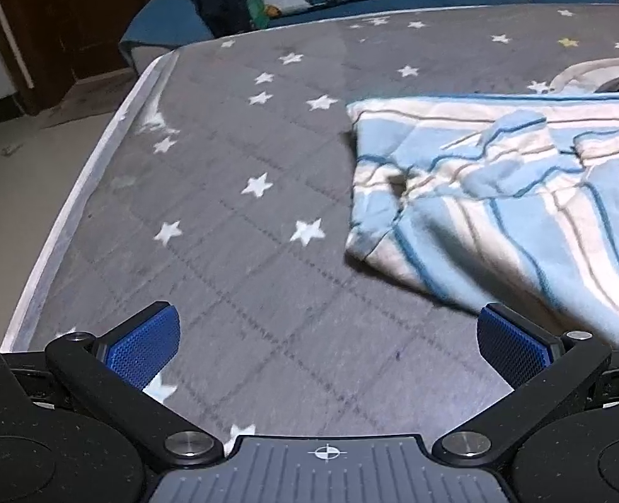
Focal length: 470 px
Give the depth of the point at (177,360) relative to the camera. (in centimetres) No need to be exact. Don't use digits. twenty-seven centimetres
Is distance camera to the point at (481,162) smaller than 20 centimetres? no
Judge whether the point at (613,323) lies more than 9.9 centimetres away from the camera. yes
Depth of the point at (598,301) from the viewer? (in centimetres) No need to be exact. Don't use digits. twenty-two centimetres
